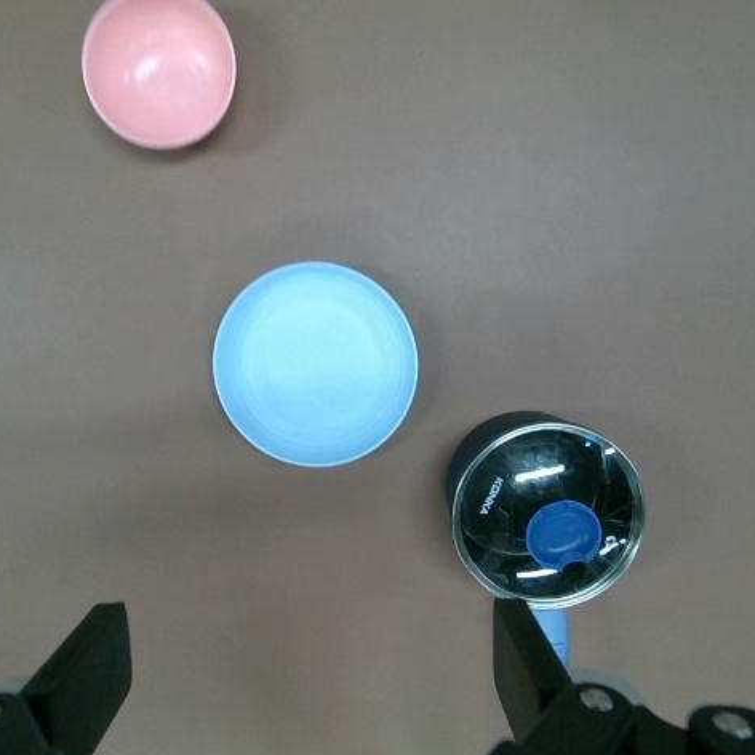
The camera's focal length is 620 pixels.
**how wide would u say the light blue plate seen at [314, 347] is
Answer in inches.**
7.8 inches.

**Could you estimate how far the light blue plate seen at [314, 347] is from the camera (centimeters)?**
61.3 centimeters.

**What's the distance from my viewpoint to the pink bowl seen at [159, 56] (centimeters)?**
57.7 centimeters.

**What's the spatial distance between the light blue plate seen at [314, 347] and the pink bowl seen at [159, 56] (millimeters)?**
310 millimeters.

